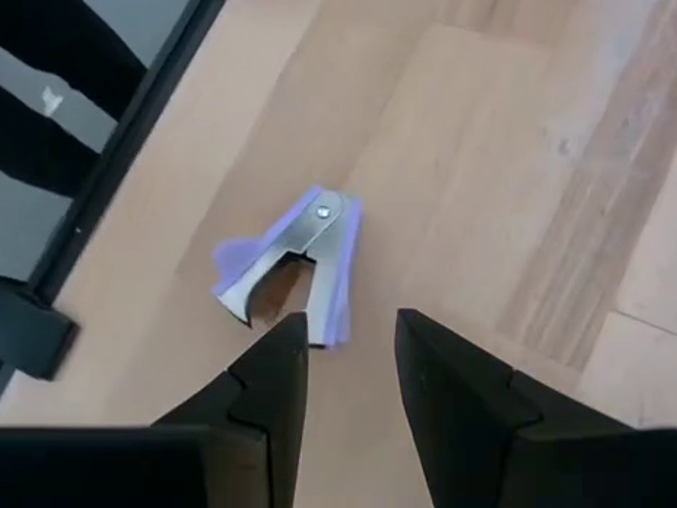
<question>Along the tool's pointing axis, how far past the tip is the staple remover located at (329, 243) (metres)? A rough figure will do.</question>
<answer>It's 0.05 metres.</answer>
